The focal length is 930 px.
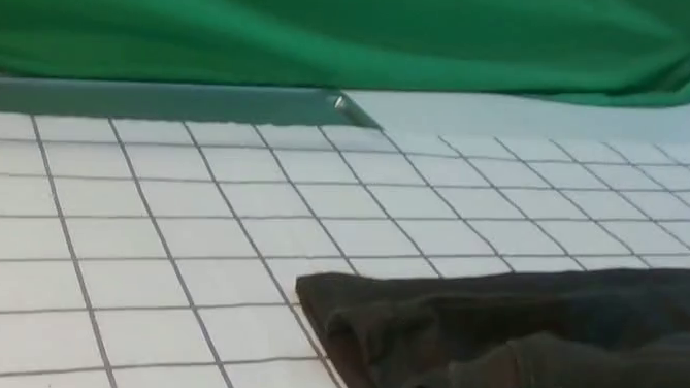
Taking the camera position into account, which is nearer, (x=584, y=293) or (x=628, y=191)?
(x=584, y=293)

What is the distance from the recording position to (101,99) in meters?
0.58

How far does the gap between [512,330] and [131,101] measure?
0.990 ft

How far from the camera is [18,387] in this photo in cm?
33.9

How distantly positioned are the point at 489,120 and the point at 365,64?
0.10 meters

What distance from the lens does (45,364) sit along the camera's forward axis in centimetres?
35.5

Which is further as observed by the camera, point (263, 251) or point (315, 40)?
point (315, 40)

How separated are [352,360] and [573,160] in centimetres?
35.1

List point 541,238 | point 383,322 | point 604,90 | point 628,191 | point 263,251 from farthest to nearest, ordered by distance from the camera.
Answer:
point 604,90, point 628,191, point 541,238, point 263,251, point 383,322

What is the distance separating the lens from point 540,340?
337 mm

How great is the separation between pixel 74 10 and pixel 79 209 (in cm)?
17.6

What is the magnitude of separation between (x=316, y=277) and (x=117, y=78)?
25.0 cm

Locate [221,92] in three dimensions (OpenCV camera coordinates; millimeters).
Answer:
(-86, -71, 644)

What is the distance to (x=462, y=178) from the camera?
2.022ft

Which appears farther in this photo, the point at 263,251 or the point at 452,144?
the point at 452,144

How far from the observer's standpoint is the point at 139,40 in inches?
24.08

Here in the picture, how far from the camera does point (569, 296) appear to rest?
1.432ft

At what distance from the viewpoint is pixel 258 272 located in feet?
1.49

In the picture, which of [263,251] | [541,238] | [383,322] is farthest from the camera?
[541,238]

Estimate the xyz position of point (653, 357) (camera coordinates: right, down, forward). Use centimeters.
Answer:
(11.0, 5.9, 35.2)

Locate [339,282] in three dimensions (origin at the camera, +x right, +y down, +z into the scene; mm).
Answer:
(-2, 42, 443)

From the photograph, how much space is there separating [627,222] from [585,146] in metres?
0.12

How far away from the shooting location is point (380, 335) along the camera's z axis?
388mm
